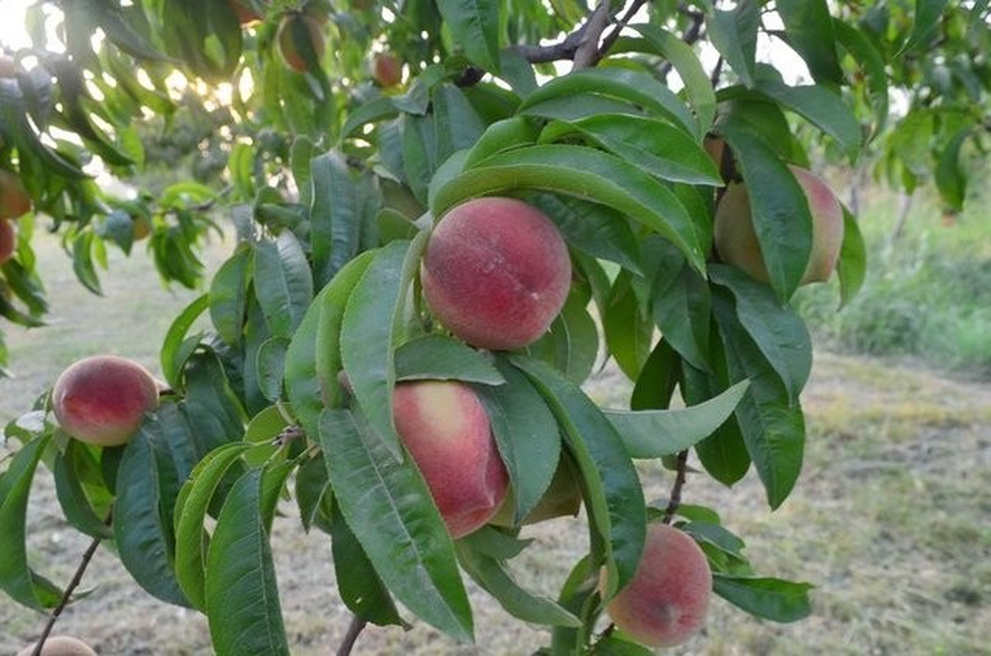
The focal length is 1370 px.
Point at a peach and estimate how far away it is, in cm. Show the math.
Location: (452, 451)
Endpoints: (421, 381), (483, 523)
Apparent span = √((483 - 421)² + (523 - 381)²) = 155 px
Real span ≈ 6.0 cm
Depth = focal length × real span / apparent span = 1370 × 6.0 / 155 = 53.0 cm
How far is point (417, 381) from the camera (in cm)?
54.0
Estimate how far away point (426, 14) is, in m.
1.107
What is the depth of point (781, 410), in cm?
70.8
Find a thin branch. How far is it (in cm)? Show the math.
Location: (677, 488)
Endpoints: (668, 523), (686, 449)
Apparent span = √((686 - 668)² + (523 - 449)²) = 76 px
Real span ≈ 4.5 cm
Depth = focal length × real span / apparent span = 1370 × 4.5 / 76 = 81.1 cm
